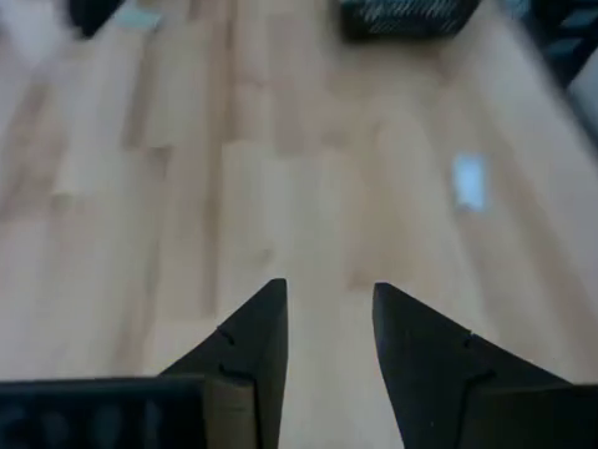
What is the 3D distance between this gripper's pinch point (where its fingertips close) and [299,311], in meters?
0.160

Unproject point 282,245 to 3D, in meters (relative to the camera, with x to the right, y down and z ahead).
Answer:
(-0.012, 0.015, 0.292)

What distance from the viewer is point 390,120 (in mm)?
365

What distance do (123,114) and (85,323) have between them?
0.638 feet

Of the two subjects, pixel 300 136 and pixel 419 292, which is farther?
pixel 300 136

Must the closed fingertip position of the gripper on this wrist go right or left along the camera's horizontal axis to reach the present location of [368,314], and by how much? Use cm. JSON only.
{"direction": "right", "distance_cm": 3.6}

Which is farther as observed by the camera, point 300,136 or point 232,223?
point 300,136

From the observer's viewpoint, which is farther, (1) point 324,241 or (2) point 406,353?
(1) point 324,241

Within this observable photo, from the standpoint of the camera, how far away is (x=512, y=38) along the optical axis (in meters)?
0.438

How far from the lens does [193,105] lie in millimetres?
369

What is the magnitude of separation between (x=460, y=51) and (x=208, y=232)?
1.070ft

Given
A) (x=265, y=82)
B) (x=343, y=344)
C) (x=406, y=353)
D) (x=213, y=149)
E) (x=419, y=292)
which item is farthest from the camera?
(x=265, y=82)

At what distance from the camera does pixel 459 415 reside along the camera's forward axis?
62 mm

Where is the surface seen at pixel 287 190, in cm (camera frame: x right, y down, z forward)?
(-0.9, -2.7, 32.0)

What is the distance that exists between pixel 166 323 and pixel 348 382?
0.394 ft

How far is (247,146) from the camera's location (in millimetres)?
344

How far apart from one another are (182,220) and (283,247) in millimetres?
79

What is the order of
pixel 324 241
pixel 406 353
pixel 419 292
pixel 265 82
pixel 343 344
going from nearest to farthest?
pixel 406 353, pixel 343 344, pixel 419 292, pixel 324 241, pixel 265 82

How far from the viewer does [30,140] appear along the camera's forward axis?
34.3cm

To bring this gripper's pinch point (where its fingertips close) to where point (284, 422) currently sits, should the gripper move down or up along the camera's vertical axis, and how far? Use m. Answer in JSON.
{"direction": "down", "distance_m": 0.093}

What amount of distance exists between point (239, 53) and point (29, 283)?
11.27 inches

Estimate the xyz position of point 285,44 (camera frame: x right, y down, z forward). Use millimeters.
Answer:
(-14, -189, 423)

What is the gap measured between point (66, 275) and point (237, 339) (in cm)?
25.4

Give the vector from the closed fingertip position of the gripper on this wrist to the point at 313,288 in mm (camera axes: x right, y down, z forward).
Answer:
(0, 23, 165)

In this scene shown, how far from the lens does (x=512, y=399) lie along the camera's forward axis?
5.0 centimetres

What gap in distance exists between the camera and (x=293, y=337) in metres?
0.255

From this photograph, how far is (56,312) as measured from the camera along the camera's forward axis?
261mm
